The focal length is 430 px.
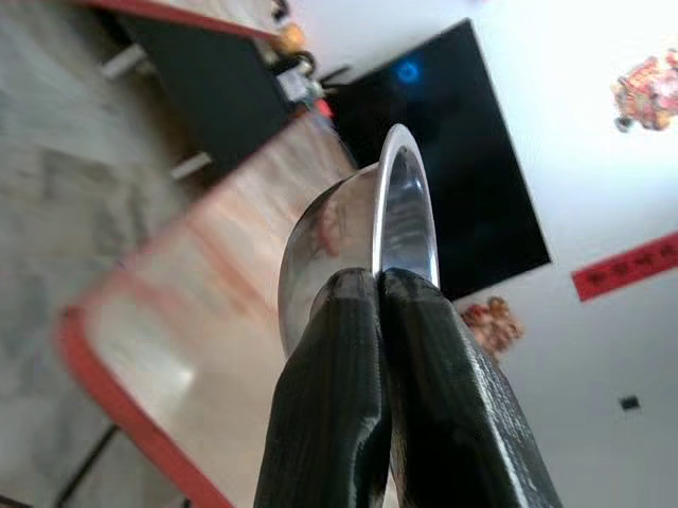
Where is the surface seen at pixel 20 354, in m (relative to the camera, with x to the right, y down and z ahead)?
(-0.657, 0.186, 0.856)

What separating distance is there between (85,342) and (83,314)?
14 millimetres

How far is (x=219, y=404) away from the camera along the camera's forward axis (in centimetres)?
21.5

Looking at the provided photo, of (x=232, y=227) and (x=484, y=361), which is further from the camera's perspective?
(x=232, y=227)

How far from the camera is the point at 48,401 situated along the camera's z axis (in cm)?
86.9

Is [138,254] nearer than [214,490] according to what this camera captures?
No

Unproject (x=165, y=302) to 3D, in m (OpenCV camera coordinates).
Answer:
(-0.090, 0.021, 0.213)

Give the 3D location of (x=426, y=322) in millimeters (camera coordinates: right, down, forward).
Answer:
(13, 10, 71)

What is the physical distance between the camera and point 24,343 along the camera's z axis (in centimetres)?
87.1

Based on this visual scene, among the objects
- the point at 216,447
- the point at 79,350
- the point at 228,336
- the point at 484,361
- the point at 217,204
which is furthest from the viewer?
the point at 217,204

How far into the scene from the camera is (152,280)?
0.694ft

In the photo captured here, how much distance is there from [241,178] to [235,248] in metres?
0.085

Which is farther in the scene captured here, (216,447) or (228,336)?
(228,336)

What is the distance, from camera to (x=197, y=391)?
0.676 feet

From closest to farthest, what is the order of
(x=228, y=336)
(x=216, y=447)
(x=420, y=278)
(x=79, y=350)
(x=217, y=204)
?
(x=420, y=278) < (x=79, y=350) < (x=216, y=447) < (x=228, y=336) < (x=217, y=204)

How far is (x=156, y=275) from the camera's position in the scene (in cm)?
21.5

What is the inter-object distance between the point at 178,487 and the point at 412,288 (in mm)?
162

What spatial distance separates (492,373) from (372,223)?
0.189 ft

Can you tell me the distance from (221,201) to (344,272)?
241 mm

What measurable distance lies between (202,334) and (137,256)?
0.176 feet

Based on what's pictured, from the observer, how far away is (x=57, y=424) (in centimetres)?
86.8

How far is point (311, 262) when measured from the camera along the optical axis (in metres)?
0.132

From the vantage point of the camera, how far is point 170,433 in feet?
0.592
